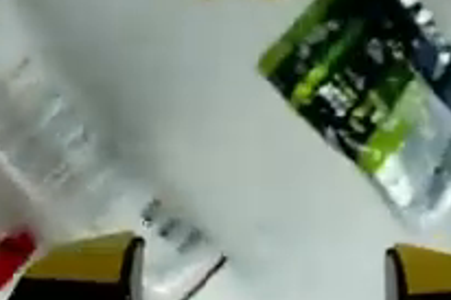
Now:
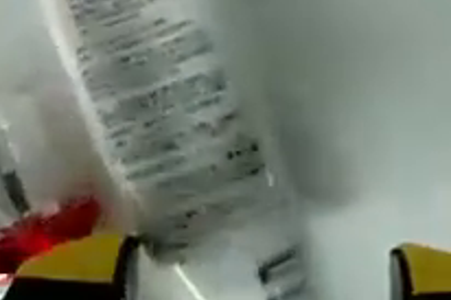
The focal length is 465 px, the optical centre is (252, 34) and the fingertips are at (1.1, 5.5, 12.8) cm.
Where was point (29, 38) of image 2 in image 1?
out of view
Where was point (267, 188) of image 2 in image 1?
[127, 164]
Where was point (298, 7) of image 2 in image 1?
[103, 49]
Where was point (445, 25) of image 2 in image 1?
[202, 24]
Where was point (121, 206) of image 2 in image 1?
[45, 220]
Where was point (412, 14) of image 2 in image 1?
[177, 25]
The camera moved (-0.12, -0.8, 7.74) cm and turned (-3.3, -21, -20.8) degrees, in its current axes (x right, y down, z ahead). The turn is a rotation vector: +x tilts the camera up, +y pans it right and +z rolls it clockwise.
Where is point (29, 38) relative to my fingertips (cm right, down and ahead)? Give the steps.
Match in image 1: out of view, so can't triangulate
Depth by eye ≈ 13.7 cm
Right of the camera ≈ -7.1 cm
Down from the camera ≈ 0.1 cm
From the fingertips = (right, down, depth) - fingertips = (-7.1, 0.1, 13.7) - (1.1, 5.5, 12.8) = (-8.2, -5.4, 0.9) cm
Between the fingers? no
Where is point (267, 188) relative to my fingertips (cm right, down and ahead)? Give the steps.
Match in image 1: (127, 164)
Lens distortion: large, but it has little effect on this depth
With the camera's turn undone = (127, 164) rotated by (3.3, 21, 20.8) degrees = (266, 111)
Parallax in y = 111 - 188 = -77 px
Pixels from centre = 111 - 34 = 77 px
Depth = (focal length · move down - pixels from centre · move ahead) / parallax = (465 · (-0.8) - 77 · 7.74) / (-77) = (-372 - 595.98) / (-77) = -967.98 / (-77) = 12.6 cm
Right of the camera = (x - centre x) · depth / focal length = (267 - 252) · 12.6 / 465 = 0.4 cm
Down from the camera = (y - centre y) · depth / focal length = (188 - 34) · 12.6 / 465 = 4.2 cm
From the fingertips = (right, down, depth) - fingertips = (0.4, 4.2, 12.6) - (1.1, 5.5, 12.8) = (-0.7, -1.3, -0.2) cm
Between the fingers? maybe
